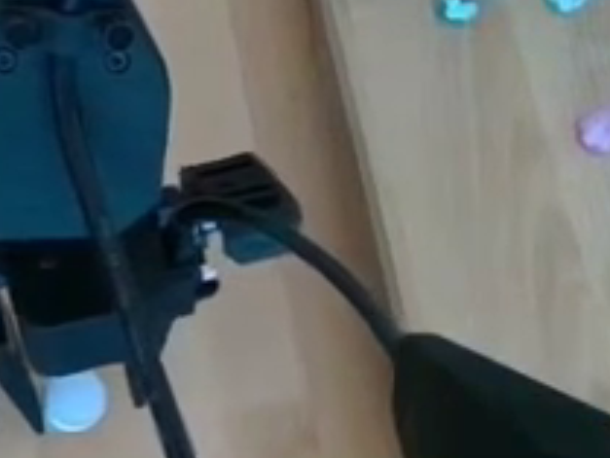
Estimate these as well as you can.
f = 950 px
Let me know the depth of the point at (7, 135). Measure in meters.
0.225 m
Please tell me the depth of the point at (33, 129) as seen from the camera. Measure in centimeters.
22.7 cm
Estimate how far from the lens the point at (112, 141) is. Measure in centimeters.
23.7 cm
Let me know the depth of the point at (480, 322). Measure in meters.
0.490 m
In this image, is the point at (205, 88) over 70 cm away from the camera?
no
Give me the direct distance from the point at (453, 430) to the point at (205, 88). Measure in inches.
17.5 in
